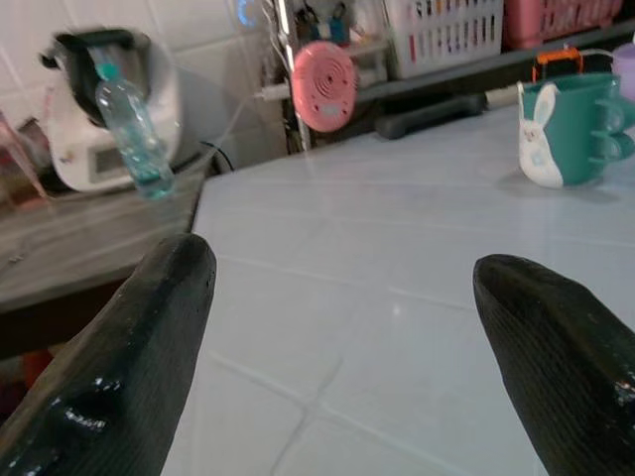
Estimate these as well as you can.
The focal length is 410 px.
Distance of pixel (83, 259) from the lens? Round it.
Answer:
52 centimeters.
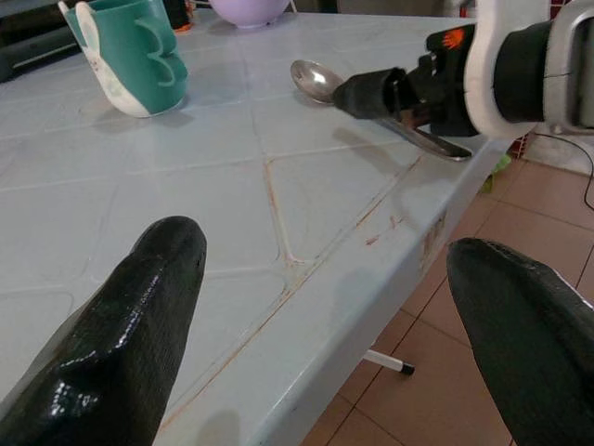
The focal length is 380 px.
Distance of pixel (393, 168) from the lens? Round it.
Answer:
24 centimeters.
